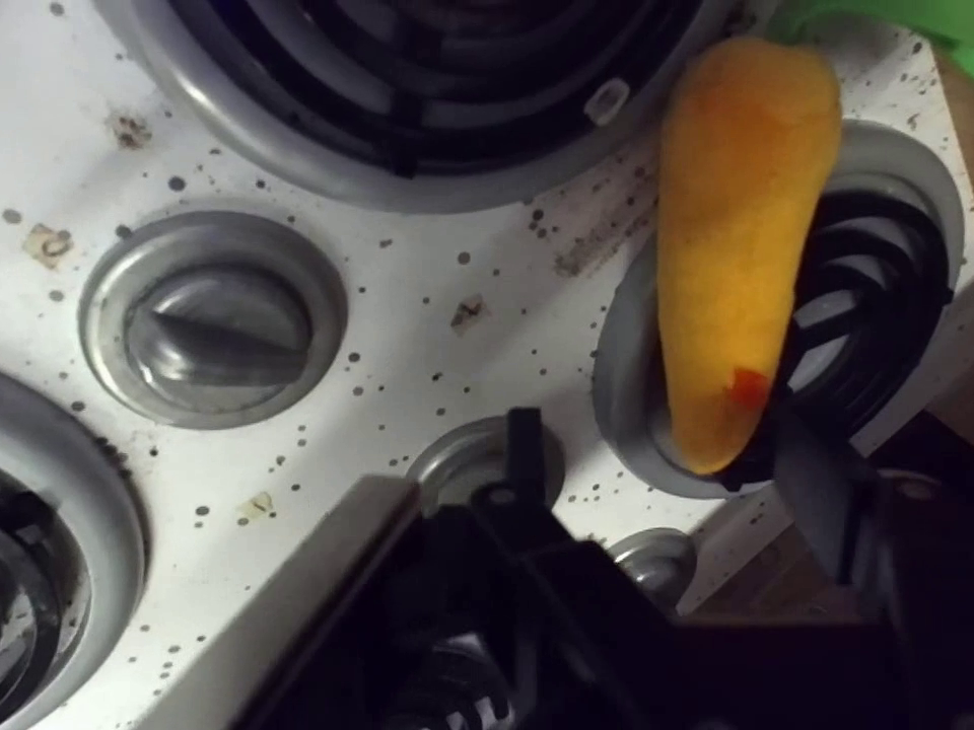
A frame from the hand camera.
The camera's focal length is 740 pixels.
| the stuffed carrot width across | 3.3 cm |
| front-most of the burner, the stuffed carrot | The stuffed carrot |
| the stuffed carrot estimated length | 9.7 cm |
